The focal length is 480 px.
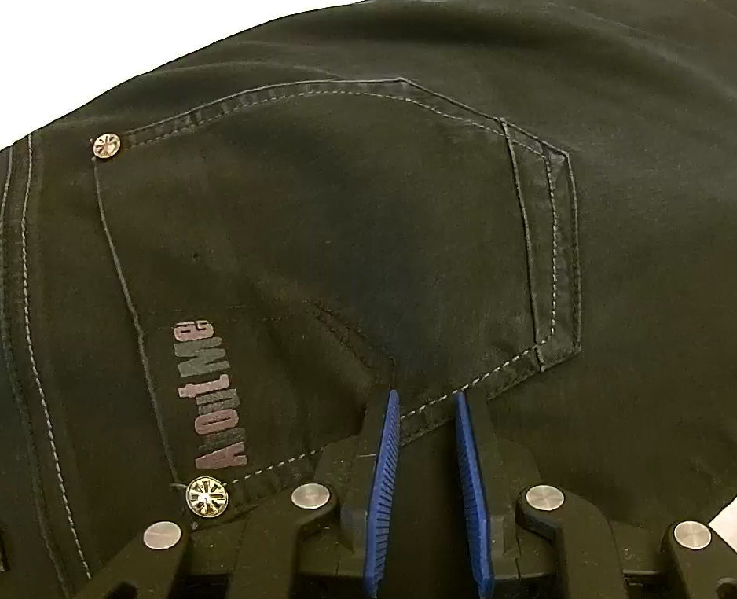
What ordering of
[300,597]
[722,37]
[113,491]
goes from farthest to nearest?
[722,37], [113,491], [300,597]

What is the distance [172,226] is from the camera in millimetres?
133

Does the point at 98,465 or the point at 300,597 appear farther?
the point at 98,465

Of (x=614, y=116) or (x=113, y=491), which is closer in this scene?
(x=113, y=491)

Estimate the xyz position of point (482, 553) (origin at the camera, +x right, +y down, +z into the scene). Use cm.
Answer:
(1.7, 4.2, 7.0)

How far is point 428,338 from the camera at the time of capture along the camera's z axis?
0.128 meters

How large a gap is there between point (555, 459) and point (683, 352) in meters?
0.055

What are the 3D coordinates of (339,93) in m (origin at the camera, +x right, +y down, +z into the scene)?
(-0.011, -0.069, 0.153)

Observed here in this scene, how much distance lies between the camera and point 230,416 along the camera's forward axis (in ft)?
0.376

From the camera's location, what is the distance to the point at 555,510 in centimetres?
7.1

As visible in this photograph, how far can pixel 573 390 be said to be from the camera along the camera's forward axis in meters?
0.123

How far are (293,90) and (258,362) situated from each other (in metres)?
0.092

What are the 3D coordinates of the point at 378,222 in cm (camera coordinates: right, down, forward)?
(0.3, -2.2, 13.9)

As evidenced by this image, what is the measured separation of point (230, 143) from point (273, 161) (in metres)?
0.017

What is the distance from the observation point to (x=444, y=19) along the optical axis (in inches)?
7.06

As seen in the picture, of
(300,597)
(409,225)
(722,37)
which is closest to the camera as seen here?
(300,597)

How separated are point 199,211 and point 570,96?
145mm

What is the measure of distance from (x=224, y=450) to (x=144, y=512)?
0.027 meters

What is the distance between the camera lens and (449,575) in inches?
4.08

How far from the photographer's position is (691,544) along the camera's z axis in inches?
2.22

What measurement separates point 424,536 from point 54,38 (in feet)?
1.141

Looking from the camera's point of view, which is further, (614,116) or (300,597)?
(614,116)

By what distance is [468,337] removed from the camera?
128mm
